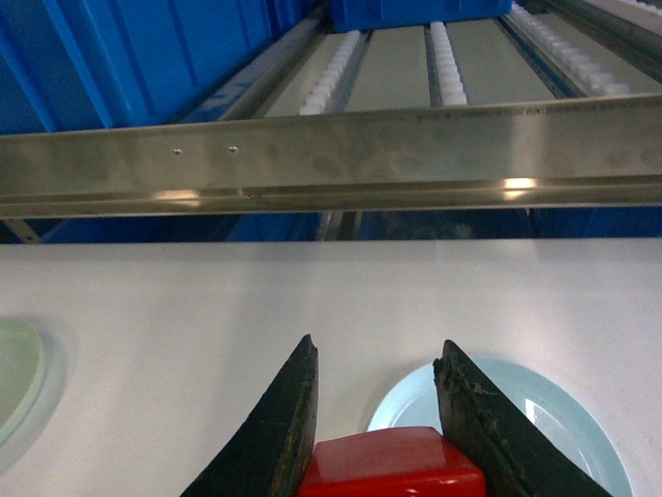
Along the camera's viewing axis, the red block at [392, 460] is 76 millimetres out.
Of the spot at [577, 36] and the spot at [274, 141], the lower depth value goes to the spot at [274, 141].
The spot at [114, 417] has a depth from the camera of 384 millimetres.
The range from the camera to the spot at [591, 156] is 342 millimetres.
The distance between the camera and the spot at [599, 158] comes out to 341 millimetres.
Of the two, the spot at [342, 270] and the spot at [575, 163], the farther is the spot at [342, 270].
